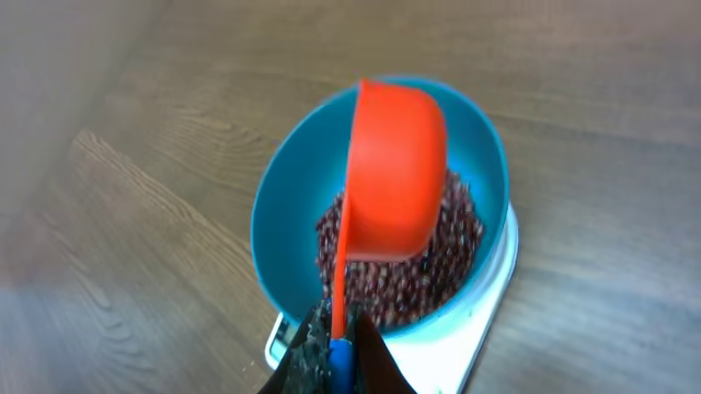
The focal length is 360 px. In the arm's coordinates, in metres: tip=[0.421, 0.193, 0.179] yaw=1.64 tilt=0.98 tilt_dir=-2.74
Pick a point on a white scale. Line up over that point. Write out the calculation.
White scale: at (434, 351)
Going straight down, the gripper lands at: (459, 354)
Offset right in the picture ≈ -0.016 m
Offset up in the picture ≈ 0.002 m
Picture right, in the arm's axes = (cos(yaw), sin(yaw)) = (cos(1.64), sin(1.64)) = (-0.069, 0.998)
Picture up, in the arm's axes = (-sin(yaw), cos(yaw)) = (-0.998, -0.069)
Move = offset right * picture right + offset up * picture up = -0.016 * (-0.069, 0.998) + 0.002 * (-0.998, -0.069) = (-0.001, -0.016) m
New position = tip + move = (0.421, 0.193) + (-0.001, -0.016) = (0.420, 0.177) m
Distance to move = sqrt((-0.001)^2 + (-0.016)^2) = 0.016 m
Already lined up (within 0.02 m)? 0.016 < 0.02, so yes
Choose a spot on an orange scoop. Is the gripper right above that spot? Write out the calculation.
Orange scoop: at (398, 153)
Going straight down, the gripper lands at: (459, 354)
Offset right in the picture ≈ 0.022 m (as if seen from straight overhead; perspective puts the point's pixel left of the landing spot)
Offset up in the picture ≈ 0.040 m
Picture right, in the arm's axes = (cos(yaw), sin(yaw)) = (cos(1.64), sin(1.64)) = (-0.069, 0.998)
Picture up, in the arm's axes = (-sin(yaw), cos(yaw)) = (-0.998, -0.069)
Move = offset right * picture right + offset up * picture up = 0.022 * (-0.069, 0.998) + 0.040 * (-0.998, -0.069) = (-0.041, 0.019) m
New position = tip + move = (0.421, 0.193) + (-0.041, 0.019) = (0.380, 0.212) m
Distance to move = sqrt((-0.041)^2 + 0.019^2) = 0.045 m
Lined up (within 0.02 m)? 0.045 >= 0.02, so no
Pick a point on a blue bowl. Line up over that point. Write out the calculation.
Blue bowl: at (305, 173)
Going straight down, the gripper lands at: (459, 354)
Offset right in the picture ≈ -0.092 m
Offset up in the picture ≈ 0.130 m
Picture right, in the arm's axes = (cos(yaw), sin(yaw)) = (cos(1.64), sin(1.64)) = (-0.069, 0.998)
Picture up, in the arm's axes = (-sin(yaw), cos(yaw)) = (-0.998, -0.069)
Move = offset right * picture right + offset up * picture up = -0.092 * (-0.069, 0.998) + 0.130 * (-0.998, -0.069) = (-0.123, -0.101) m
New position = tip + move = (0.421, 0.193) + (-0.123, -0.101) = (0.298, 0.092) m
Distance to move = sqrt((-0.123)^2 + (-0.101)^2) = 0.159 m
Already lined up (within 0.02 m)? 0.159 >= 0.02, so no
